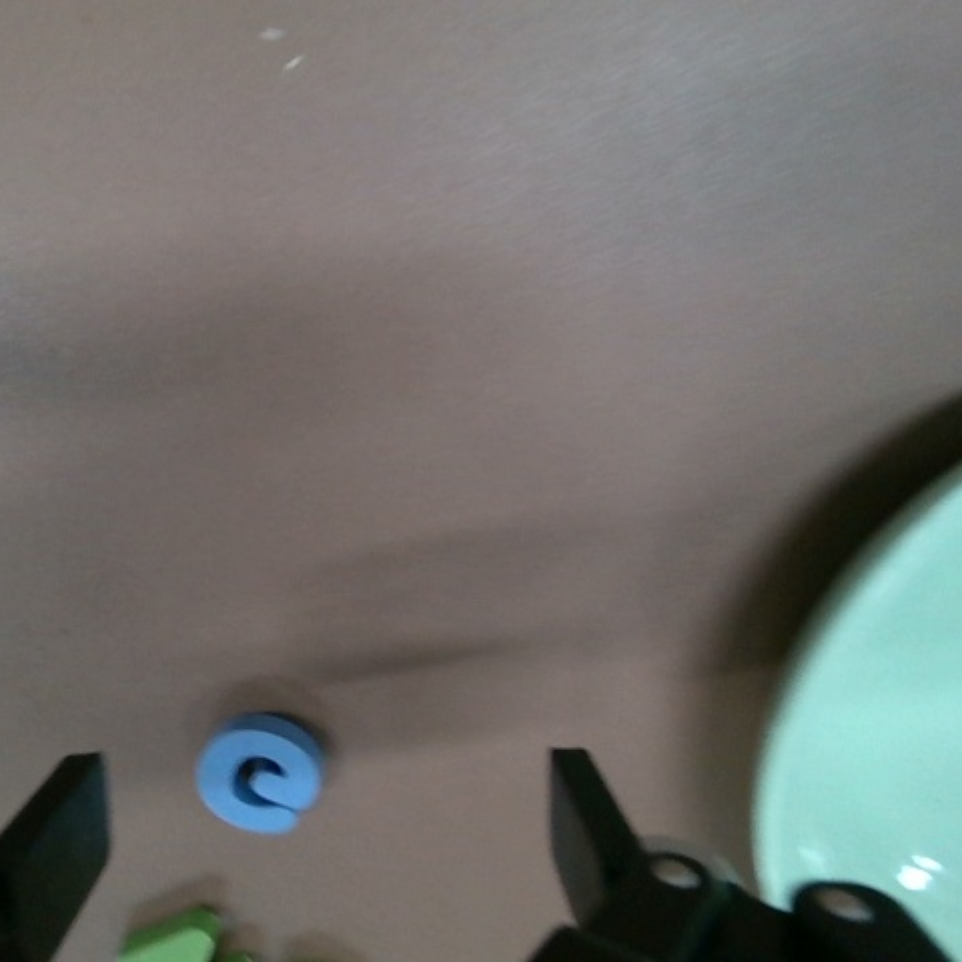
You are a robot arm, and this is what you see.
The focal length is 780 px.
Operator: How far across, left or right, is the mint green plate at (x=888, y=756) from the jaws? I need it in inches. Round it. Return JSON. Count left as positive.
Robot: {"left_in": -6}
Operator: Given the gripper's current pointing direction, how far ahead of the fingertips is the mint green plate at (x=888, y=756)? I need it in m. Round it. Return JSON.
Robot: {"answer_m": 0.03}
